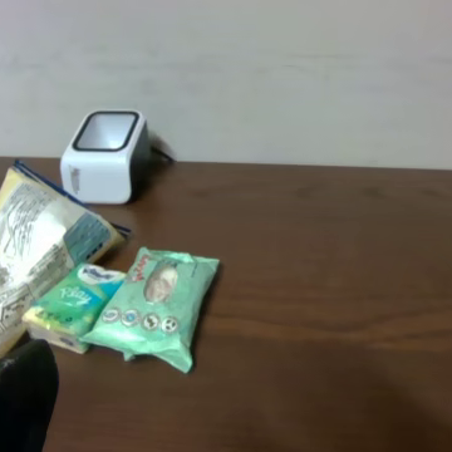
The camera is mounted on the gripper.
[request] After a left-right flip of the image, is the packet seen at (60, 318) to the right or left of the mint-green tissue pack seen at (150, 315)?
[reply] right
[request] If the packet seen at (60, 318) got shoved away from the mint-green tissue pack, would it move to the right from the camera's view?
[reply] no
